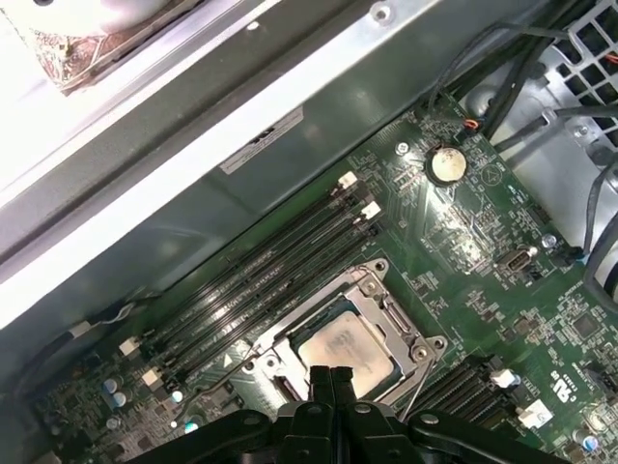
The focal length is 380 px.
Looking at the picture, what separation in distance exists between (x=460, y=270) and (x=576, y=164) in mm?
104

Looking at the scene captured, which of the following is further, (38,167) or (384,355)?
(38,167)

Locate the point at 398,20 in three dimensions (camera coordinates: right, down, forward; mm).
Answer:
(18, -43, 76)

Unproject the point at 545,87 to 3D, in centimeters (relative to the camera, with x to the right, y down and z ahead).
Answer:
(15.3, -9.5, 24.3)

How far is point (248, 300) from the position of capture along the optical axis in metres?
0.219

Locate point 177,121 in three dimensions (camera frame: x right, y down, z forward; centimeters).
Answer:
(-2.5, -2.2, 7.3)

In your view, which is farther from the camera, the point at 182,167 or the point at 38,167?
the point at 38,167

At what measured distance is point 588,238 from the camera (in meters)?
0.196

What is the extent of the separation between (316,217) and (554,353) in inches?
6.23

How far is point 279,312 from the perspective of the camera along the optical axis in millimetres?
219

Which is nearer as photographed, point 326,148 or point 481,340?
point 326,148

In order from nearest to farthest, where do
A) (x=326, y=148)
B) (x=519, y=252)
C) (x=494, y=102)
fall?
(x=326, y=148), (x=519, y=252), (x=494, y=102)

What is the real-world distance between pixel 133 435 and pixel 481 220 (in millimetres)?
235

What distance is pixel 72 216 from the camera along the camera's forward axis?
0.241 ft

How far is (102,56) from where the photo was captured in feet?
0.795

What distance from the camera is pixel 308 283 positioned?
0.718 feet

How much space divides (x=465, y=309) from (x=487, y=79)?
14.5 centimetres

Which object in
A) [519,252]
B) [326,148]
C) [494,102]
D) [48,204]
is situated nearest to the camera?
[48,204]

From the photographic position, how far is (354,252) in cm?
22.1

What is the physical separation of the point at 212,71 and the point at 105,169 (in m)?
0.028

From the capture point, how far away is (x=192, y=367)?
0.218 metres

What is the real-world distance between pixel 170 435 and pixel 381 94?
0.213 meters

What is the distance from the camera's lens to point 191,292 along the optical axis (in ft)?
0.722
